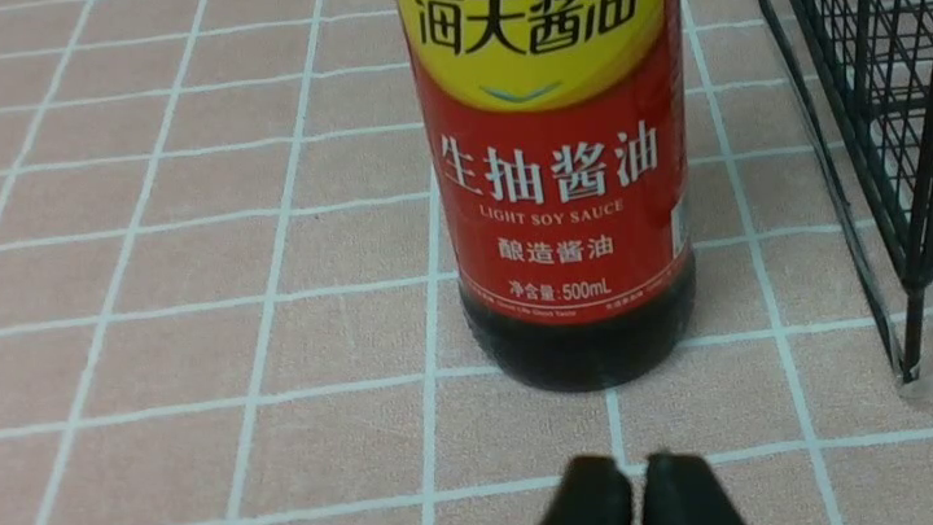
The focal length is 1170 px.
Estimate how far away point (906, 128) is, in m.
0.321
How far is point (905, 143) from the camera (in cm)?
32.0
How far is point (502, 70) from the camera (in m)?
0.234
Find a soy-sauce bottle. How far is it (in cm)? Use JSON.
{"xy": [542, 106], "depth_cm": 24.1}
